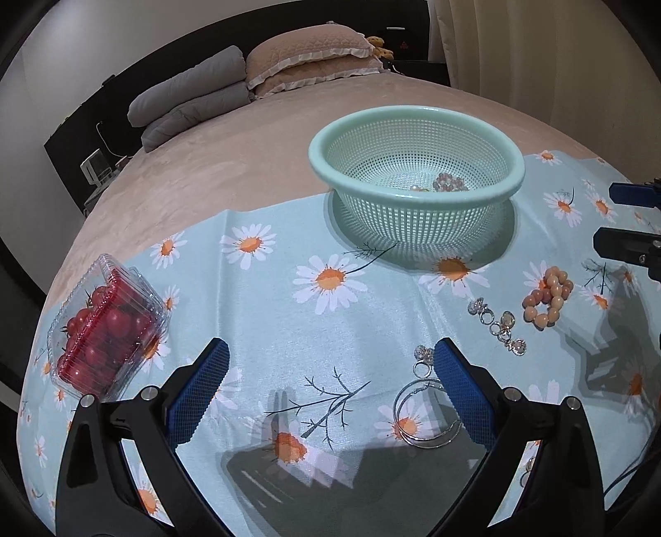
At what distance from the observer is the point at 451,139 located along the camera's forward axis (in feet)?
0.858

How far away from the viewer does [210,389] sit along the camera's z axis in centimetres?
8.9

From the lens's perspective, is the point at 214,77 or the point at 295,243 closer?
the point at 295,243

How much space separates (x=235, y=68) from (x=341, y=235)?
118.2 cm

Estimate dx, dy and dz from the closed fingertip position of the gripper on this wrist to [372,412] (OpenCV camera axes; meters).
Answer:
(0.027, 0.056, 0.011)

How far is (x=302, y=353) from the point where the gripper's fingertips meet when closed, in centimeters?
5.4

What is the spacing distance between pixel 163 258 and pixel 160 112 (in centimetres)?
112.0

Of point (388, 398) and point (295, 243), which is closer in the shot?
point (388, 398)

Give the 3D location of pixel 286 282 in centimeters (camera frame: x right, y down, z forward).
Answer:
(-3.7, 1.1, 21.6)

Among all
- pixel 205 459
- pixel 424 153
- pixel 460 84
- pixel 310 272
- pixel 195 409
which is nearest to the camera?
pixel 195 409

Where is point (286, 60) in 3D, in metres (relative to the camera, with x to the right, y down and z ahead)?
(-0.211, -1.008, 0.909)

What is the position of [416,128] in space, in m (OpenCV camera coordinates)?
(0.111, -0.179, 0.277)

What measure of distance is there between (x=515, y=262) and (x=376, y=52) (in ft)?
5.366

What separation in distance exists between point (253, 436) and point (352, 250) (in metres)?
0.174

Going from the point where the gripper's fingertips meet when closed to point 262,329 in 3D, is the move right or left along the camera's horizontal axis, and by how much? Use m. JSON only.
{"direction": "left", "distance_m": 0.052}

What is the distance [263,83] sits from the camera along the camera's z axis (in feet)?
3.224

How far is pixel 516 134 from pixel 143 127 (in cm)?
152.1

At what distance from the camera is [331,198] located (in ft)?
0.934

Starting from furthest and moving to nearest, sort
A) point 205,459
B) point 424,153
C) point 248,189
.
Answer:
point 248,189, point 424,153, point 205,459

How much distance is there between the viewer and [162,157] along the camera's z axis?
68.1 centimetres

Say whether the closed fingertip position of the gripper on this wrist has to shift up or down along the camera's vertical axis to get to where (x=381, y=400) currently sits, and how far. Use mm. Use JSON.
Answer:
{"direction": "down", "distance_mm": 49}

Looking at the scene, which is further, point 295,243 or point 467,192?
point 295,243

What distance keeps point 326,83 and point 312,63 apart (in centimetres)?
17.6

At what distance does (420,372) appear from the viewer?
0.153 meters

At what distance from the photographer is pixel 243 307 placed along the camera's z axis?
204mm

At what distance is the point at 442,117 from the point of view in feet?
0.827

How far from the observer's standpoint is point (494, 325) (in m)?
0.161
